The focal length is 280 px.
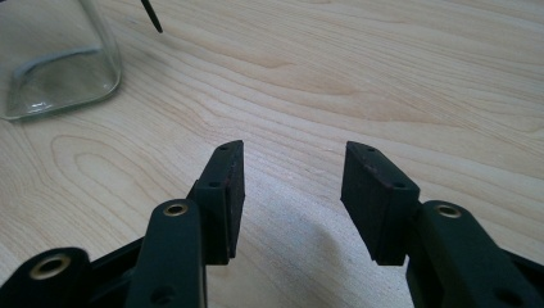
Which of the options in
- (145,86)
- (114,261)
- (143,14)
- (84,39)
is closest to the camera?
(114,261)

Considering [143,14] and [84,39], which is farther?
[143,14]

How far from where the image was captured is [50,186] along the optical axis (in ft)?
0.446

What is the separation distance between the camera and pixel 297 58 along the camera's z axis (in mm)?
195

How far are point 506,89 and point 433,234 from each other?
16.9 cm

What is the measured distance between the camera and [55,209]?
0.129 meters

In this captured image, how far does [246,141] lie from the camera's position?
151 millimetres

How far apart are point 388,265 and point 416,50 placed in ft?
0.577

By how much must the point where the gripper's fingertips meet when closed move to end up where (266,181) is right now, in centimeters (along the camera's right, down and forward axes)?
(-1.1, 0.7, 2.4)

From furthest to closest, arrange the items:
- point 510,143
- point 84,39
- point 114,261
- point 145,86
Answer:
point 84,39
point 145,86
point 510,143
point 114,261

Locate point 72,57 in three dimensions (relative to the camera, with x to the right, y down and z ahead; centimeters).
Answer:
(-14.4, -7.0, 20.0)

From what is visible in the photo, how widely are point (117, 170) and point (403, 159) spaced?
146 millimetres

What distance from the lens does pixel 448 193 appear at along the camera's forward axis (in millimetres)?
131

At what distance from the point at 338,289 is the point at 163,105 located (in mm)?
137

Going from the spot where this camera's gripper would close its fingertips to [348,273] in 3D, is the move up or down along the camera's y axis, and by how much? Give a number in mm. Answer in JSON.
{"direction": "down", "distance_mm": 41}

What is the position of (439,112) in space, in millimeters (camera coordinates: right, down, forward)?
(98, -24, 162)

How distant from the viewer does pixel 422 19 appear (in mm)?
224

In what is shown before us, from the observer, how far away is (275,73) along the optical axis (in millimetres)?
185

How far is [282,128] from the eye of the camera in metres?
0.156

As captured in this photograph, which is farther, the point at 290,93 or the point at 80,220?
the point at 290,93

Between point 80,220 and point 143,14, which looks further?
point 143,14

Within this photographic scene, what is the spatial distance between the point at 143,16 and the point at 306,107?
0.558 ft

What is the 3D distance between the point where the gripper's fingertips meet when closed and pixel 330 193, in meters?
0.030

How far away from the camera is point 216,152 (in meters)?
0.093

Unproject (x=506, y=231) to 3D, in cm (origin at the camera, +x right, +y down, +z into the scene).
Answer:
(10.2, 3.4, 12.0)

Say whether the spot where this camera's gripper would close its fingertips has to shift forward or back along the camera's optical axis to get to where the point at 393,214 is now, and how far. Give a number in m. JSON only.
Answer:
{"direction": "back", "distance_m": 0.041}

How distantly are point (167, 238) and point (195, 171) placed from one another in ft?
0.273
